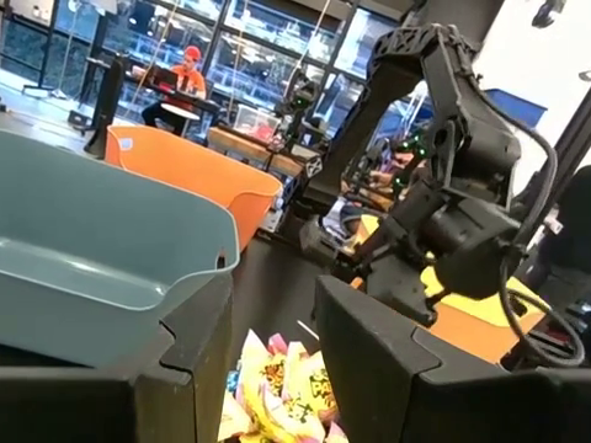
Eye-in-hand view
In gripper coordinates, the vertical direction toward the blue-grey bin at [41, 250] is down.
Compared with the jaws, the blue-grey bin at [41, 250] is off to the left.
